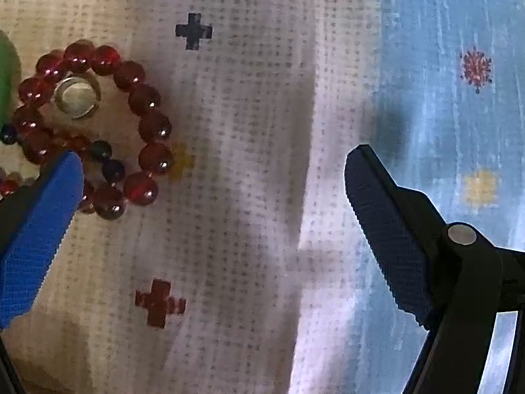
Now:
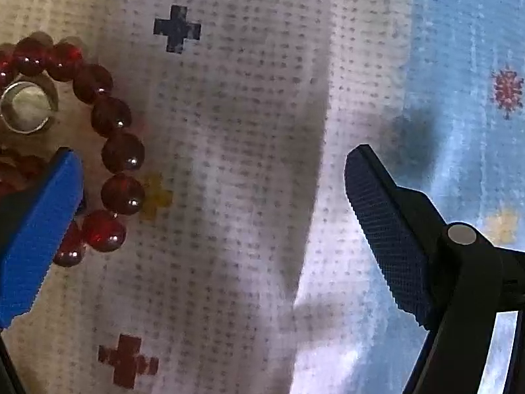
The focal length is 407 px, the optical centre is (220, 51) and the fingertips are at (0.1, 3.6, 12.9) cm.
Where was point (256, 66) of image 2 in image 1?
[256, 56]
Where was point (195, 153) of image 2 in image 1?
[212, 125]
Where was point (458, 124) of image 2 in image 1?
[430, 96]
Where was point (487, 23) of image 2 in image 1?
[452, 12]
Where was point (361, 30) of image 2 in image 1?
[341, 24]
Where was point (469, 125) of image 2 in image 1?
[440, 97]
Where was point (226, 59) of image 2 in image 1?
[233, 51]
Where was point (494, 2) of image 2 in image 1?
out of view
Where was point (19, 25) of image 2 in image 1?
[66, 34]
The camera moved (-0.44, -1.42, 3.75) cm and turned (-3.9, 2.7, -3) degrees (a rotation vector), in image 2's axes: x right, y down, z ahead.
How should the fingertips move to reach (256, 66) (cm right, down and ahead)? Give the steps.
Match in image 1: (256, 56)
Lens distortion: small
With the camera's turn undone = (256, 56) rotated by (3.9, -2.7, 3) degrees = (237, 30)
Shift in y = 30 - 66 = -36 px
Pixels from centre = 30 - 51 = -21 px
Depth = (focal length * move down - pixels from centre * move ahead) / shift = (407 * (-1.42) - (-21) * 3.75) / (-36) = (-577.94 - (-78.75)) / (-36) = -499.19 / (-36) = 13.9 cm
Right of the camera = (x - centre x) * depth / focal length = (256 - 220) * 13.9 / 407 = 1.2 cm
Down from the camera = (y - centre y) * depth / focal length = (66 - 51) * 13.9 / 407 = 0.5 cm
From the fingertips = (right, down, depth) - fingertips = (1.2, 0.5, 13.9) - (0.1, 3.6, 12.9) = (1.1, -3.1, 1.0) cm
Would closing now pinch that exact spot? no
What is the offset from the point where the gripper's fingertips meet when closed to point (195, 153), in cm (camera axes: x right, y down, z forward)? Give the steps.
Match in image 1: (212, 125)
Lens distortion: small
With the camera's turn undone = (212, 125) rotated by (3.9, -2.7, 3) degrees = (190, 96)
Shift in y = 96 - 153 = -57 px
Pixels from centre = 96 - 51 = 45 px
Depth = (focal length * move down - pixels from centre * move ahead) / shift = (407 * (-1.42) - 45 * 3.75) / (-57) = (-577.94 - 168.75) / (-57) = -746.69 / (-57) = 13.1 cm
Right of the camera = (x - centre x) * depth / focal length = (195 - 220) * 13.1 / 407 = -0.8 cm
Down from the camera = (y - centre y) * depth / focal length = (153 - 51) * 13.1 / 407 = 3.3 cm
From the fingertips = (right, down, depth) - fingertips = (-0.8, 3.3, 13.1) - (0.1, 3.6, 12.9) = (-0.9, -0.3, 0.2) cm
Would closing now pinch that exact spot? yes
